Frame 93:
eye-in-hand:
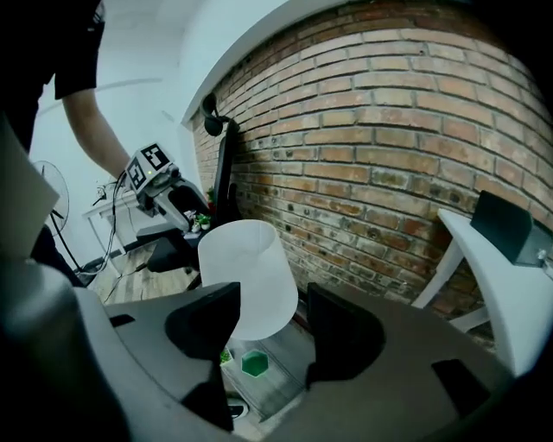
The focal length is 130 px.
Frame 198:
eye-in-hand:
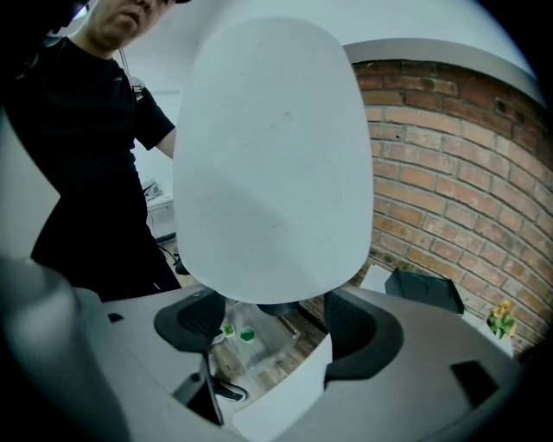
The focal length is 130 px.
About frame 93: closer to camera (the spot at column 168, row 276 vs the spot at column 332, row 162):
spot at column 332, row 162
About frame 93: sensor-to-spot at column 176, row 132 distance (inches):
47.8
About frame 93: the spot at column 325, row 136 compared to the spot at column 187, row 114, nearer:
spot at column 325, row 136
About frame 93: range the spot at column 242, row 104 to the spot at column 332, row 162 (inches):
24.7
